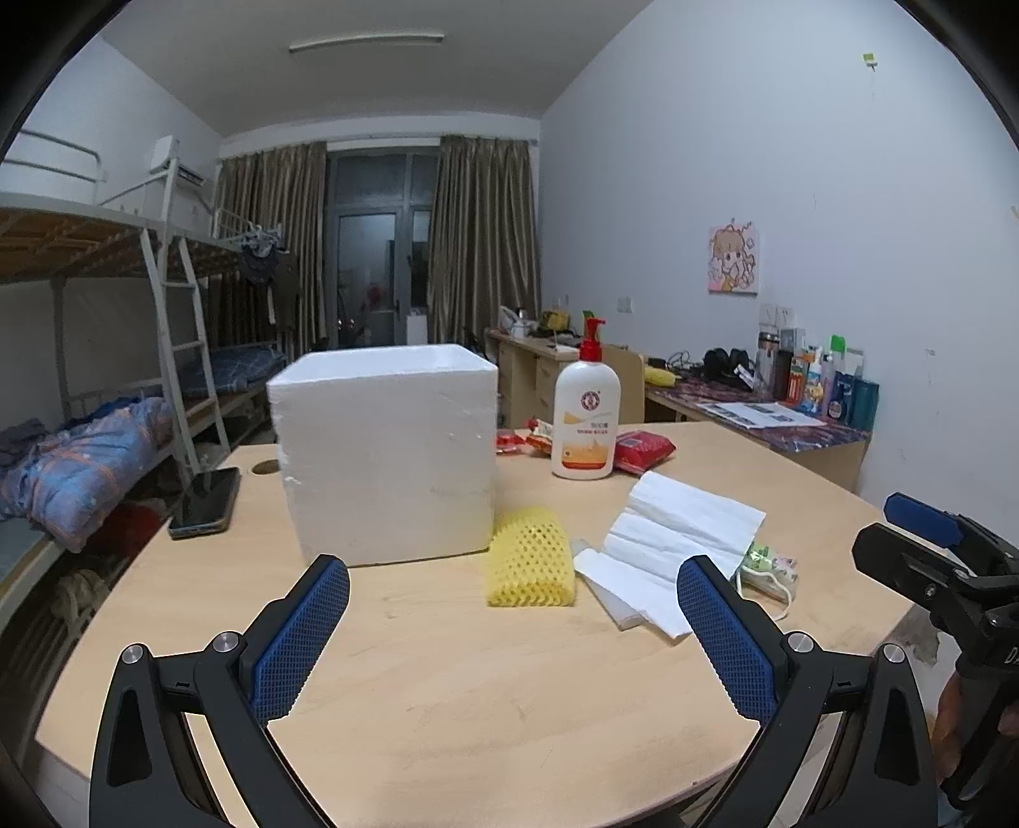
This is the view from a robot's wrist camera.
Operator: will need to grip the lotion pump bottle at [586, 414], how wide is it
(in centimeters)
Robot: 8.0cm
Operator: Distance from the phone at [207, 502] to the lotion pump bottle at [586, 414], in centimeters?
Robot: 45.6cm
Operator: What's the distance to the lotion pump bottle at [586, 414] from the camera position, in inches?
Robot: 17.7in
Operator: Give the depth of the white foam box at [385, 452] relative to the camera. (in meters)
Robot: 0.273m
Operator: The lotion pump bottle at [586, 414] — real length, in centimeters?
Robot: 20.0cm
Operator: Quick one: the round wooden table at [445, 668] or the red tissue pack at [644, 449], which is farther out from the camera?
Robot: The red tissue pack
